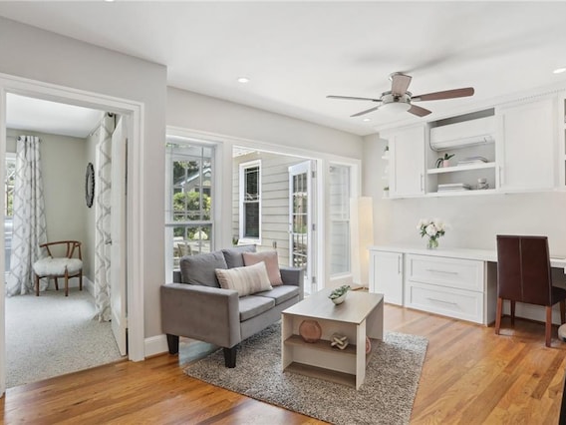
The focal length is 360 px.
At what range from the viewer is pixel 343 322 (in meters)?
2.59

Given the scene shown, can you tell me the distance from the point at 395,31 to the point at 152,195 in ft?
7.57

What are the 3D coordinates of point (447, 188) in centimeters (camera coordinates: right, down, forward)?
(212, -31, 458)

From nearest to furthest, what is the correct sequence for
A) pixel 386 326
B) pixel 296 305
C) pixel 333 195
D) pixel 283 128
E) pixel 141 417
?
1. pixel 141 417
2. pixel 296 305
3. pixel 386 326
4. pixel 283 128
5. pixel 333 195

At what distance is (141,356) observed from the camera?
9.88 feet

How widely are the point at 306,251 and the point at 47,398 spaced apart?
3722 millimetres

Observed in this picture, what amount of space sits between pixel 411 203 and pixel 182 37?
386 cm

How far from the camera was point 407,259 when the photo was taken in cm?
464

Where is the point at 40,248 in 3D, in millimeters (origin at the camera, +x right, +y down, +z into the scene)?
(-3807, 571, 5638)

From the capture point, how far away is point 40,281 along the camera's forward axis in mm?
5575

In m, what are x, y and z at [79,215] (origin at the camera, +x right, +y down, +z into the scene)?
(-3.44, 0.06, 6.05)

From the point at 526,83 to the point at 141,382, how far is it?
4.45m

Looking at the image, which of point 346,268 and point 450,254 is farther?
point 346,268

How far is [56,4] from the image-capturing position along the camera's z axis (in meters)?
2.26

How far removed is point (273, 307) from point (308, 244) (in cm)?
223

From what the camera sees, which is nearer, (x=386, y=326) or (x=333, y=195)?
(x=386, y=326)

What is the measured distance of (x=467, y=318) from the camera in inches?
160

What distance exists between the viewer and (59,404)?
233 centimetres

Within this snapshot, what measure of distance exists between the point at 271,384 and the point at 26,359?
211 centimetres

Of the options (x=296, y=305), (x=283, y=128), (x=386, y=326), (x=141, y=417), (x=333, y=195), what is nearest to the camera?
(x=141, y=417)

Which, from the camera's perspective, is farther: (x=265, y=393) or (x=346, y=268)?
(x=346, y=268)

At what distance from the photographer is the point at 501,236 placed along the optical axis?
352 centimetres

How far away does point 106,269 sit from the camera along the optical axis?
13.6 ft
